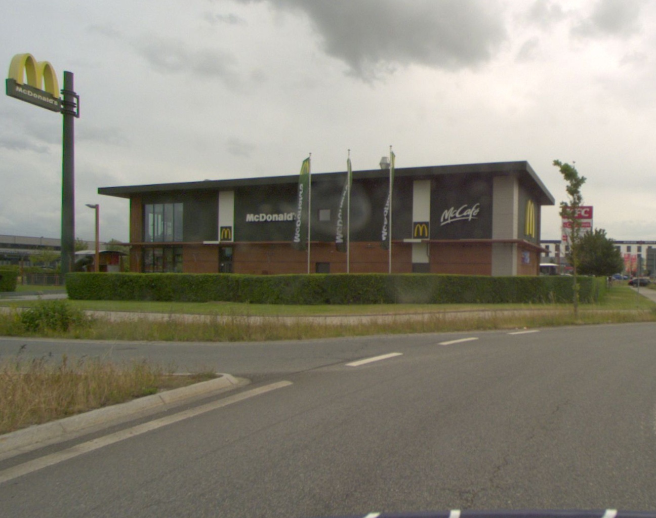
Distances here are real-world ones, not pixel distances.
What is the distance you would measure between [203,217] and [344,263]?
15355 millimetres

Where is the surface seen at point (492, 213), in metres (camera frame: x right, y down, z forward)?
(11.86, -3.41, 31.60)

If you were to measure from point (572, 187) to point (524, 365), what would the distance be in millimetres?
10746

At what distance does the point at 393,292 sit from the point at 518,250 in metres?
13.5

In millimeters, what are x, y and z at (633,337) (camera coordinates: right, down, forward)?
(8624, 2194, 11278)

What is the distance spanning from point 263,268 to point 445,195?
57.7 ft

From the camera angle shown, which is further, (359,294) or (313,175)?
(313,175)

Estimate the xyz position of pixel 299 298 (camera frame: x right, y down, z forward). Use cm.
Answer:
(-108, 189, 2344)

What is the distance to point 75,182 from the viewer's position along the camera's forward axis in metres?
52.1

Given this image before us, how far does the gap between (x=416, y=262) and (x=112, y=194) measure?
31.7 metres

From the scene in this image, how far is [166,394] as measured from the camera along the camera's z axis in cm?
677

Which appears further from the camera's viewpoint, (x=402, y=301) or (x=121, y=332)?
(x=402, y=301)

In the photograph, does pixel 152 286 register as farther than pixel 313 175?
No

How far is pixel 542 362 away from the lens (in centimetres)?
800

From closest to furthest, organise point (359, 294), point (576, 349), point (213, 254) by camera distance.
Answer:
point (576, 349) < point (359, 294) < point (213, 254)

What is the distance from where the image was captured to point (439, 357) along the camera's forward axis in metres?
9.12

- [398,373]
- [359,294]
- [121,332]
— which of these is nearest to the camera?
[398,373]

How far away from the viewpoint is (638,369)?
23.2 feet

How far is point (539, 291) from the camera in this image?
24.5 meters

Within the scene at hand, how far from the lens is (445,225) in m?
32.6

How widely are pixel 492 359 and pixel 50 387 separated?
6.75m

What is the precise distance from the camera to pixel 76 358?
11.9 metres

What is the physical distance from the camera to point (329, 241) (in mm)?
39281
